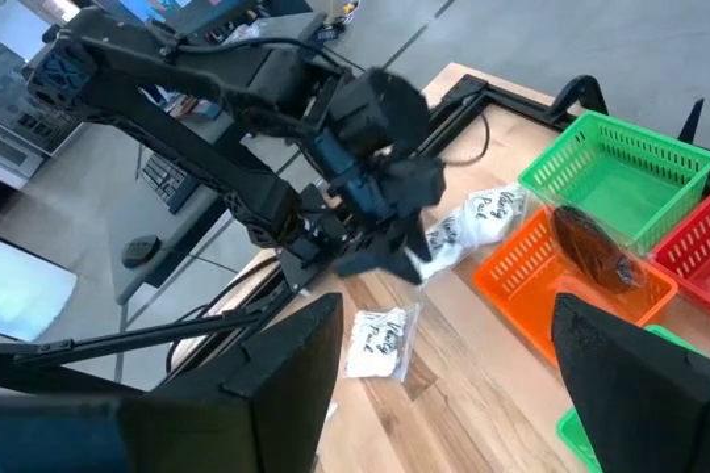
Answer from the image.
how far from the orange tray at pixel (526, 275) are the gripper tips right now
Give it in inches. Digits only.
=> 14.5
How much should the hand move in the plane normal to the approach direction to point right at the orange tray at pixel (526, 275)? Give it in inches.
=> right by 4.6; down by 5.6
